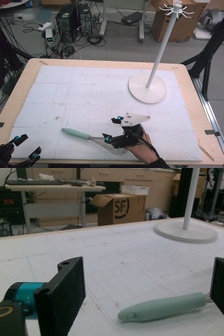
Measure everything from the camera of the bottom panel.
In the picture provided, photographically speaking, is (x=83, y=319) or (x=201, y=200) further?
(x=201, y=200)

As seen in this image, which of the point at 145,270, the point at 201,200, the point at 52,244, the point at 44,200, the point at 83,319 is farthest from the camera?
the point at 201,200

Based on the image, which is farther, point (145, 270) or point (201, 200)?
point (201, 200)

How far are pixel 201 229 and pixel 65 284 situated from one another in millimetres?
644

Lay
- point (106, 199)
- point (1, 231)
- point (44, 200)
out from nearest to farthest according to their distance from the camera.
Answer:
1. point (1, 231)
2. point (106, 199)
3. point (44, 200)

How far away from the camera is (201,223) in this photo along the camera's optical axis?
769 millimetres

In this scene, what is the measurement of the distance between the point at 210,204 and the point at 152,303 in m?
3.684

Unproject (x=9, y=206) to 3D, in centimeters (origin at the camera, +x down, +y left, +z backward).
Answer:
(-56.8, 128.8, -252.1)

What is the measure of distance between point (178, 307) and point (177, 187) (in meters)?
3.408

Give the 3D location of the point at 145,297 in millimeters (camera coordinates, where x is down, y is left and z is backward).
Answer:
(72, -54, -294)

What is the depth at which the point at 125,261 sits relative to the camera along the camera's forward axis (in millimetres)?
409

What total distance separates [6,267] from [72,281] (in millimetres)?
334

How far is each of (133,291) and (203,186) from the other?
140.68 inches

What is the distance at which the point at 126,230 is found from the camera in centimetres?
61.8

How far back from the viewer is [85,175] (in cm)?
243.8

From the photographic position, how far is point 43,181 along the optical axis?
173.3 cm

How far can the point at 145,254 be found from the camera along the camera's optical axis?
1.456 feet

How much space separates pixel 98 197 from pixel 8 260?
1736 millimetres

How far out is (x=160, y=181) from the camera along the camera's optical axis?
3108mm

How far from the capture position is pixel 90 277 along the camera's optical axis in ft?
1.135

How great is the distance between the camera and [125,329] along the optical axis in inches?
9.15

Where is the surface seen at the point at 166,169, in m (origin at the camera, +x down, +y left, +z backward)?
(-1.388, -0.926, -3.141)

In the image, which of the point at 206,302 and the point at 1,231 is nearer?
the point at 206,302
